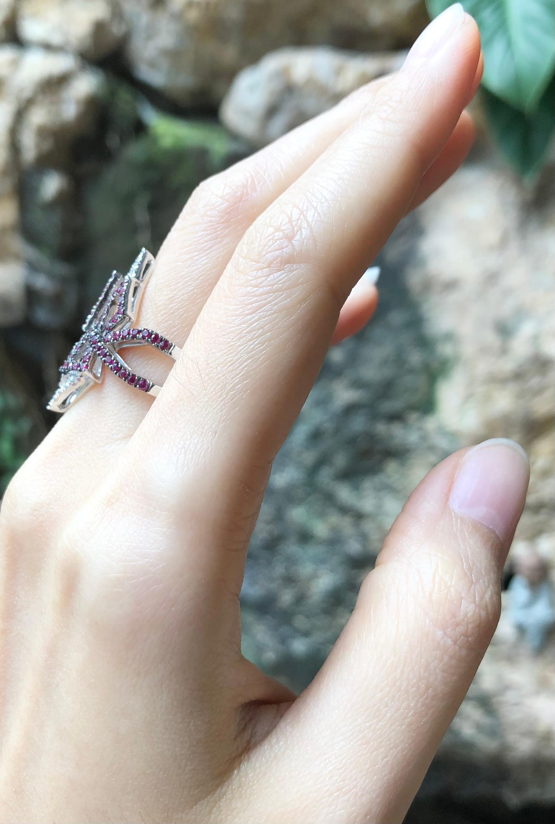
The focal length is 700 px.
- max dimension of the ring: 2.9 cm
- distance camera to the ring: 11.0 cm
